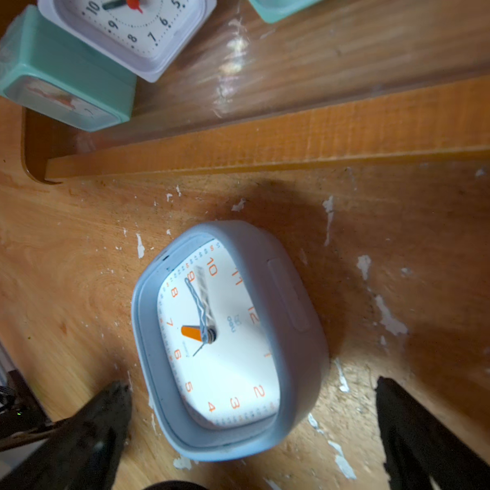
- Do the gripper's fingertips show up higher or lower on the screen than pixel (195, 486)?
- higher
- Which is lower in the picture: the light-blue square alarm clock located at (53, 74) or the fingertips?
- the fingertips
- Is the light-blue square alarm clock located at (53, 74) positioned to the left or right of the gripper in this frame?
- left
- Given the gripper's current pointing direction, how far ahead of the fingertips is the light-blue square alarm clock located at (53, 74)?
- 10 centimeters
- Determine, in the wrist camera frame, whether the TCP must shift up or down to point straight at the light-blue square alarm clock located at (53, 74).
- up
